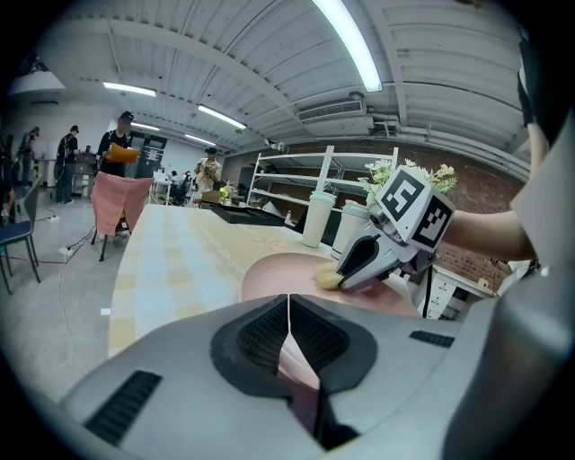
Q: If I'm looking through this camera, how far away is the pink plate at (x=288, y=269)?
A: 0.24 meters.
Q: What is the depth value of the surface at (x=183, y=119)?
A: 3.10 meters.
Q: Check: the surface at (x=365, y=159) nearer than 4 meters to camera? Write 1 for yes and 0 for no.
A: 1
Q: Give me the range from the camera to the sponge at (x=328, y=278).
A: 0.21 meters.
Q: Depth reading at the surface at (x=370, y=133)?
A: 1.98 meters.
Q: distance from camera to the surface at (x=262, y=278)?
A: 0.19 meters.
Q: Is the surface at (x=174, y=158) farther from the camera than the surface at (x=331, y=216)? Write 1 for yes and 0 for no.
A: 1
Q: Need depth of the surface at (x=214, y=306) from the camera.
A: 0.13 meters.
